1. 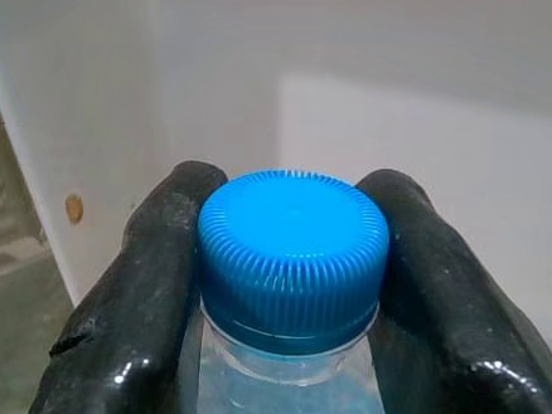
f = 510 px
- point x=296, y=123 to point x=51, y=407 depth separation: 6.5 inches.
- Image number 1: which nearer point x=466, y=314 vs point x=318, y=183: Point x=466, y=314.
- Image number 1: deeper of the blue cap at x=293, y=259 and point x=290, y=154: Point x=290, y=154.
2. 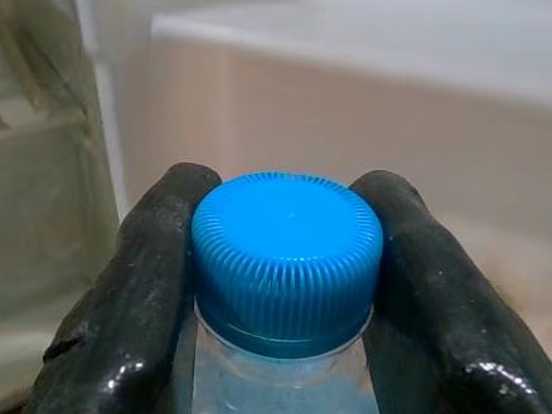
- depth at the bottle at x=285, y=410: 3.6 inches.
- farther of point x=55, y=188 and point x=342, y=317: Point x=55, y=188.
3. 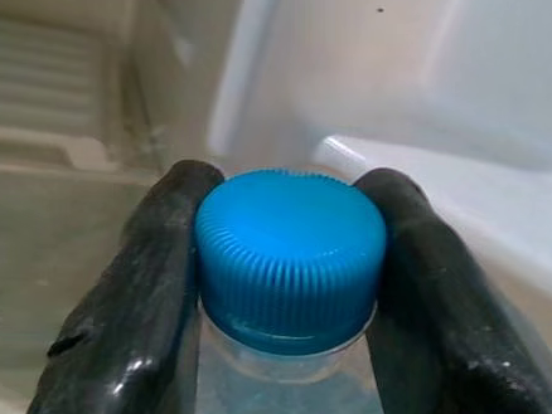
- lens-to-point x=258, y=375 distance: 3.2 inches.
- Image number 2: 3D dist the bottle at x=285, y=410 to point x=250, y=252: 1.4 inches.
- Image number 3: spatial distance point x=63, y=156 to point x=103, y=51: 6.2 inches.
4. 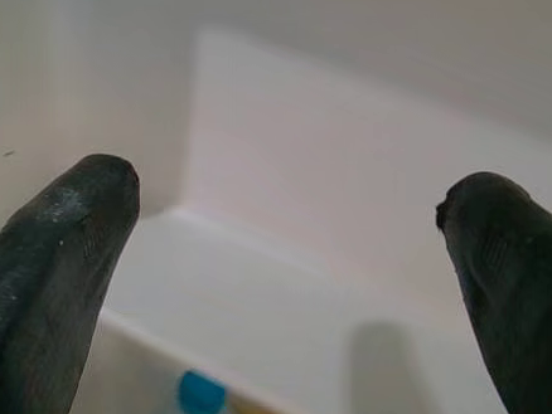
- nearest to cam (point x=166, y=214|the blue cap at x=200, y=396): Point x=166, y=214.
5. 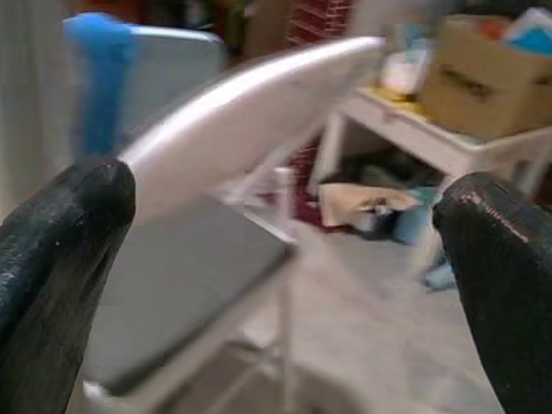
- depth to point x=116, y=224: 3.6 inches.
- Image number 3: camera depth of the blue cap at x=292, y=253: 2.8 inches.
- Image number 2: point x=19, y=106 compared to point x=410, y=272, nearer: Point x=410, y=272.
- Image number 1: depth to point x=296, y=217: 3.1 inches.
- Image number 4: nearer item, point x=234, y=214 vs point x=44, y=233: Point x=44, y=233.
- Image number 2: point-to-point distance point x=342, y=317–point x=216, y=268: 0.8 inches.
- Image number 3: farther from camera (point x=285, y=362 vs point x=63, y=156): Point x=63, y=156.
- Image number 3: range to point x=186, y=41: 12.3 inches.
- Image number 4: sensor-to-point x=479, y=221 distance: 3.6 inches.
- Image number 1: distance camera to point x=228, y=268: 2.8 inches.
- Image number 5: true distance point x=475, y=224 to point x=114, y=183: 2.5 inches.
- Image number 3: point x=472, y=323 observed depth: 2.5 inches.
